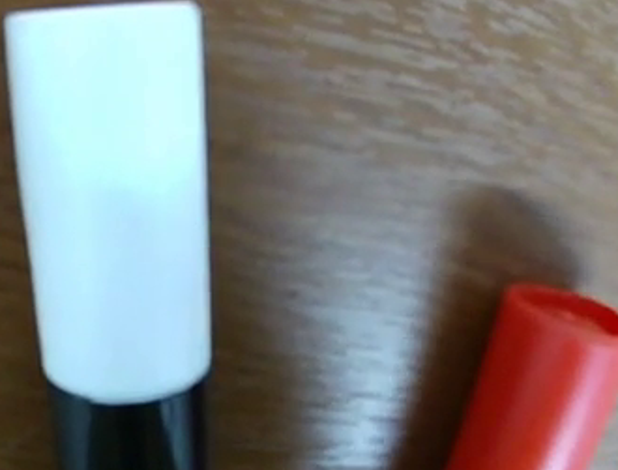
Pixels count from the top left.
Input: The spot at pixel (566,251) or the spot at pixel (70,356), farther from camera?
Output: the spot at pixel (566,251)
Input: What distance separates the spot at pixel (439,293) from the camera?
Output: around 0.083 m
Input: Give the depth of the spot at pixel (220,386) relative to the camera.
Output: around 0.079 m
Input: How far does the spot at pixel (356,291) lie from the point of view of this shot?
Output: around 0.080 m
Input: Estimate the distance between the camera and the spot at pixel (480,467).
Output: around 0.080 m
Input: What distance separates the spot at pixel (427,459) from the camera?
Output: around 0.089 m
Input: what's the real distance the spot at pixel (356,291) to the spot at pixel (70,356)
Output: around 0.031 m
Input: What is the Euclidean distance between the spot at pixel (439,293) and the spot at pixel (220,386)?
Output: around 0.025 m
